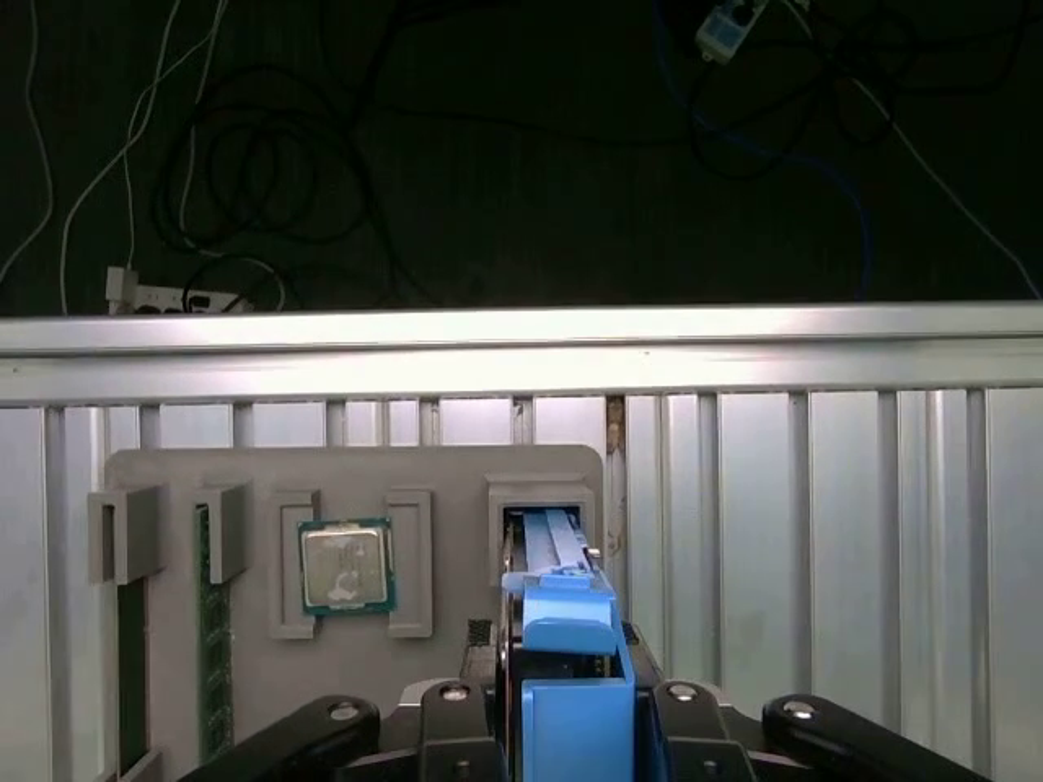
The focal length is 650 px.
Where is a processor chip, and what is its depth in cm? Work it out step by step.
Location: (346, 554)
Opposite edges: (344, 521), (348, 611)
Apparent size = √((348 − 344)² + (611 − 521)²) = 90 px
Real size ≈ 3.6 cm
Depth = focal length × real size / apparent size = 650 × 3.6 / 90 = 26.0 cm
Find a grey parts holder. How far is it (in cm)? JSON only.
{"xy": [444, 497], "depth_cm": 26.5}
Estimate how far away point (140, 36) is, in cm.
111.3
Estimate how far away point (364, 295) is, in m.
1.110
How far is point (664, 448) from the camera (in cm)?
28.0
